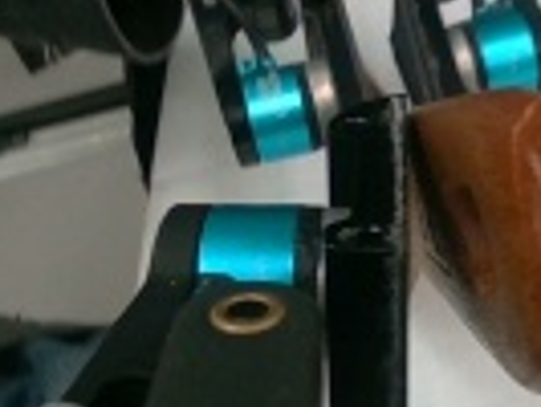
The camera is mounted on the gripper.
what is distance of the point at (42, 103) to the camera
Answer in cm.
approx. 167.6 centimeters

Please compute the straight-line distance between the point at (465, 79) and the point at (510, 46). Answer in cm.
approx. 0.9 centimeters

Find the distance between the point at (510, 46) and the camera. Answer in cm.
approx. 14.6 centimeters

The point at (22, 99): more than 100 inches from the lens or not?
no

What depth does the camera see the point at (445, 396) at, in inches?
approx. 9.2 inches

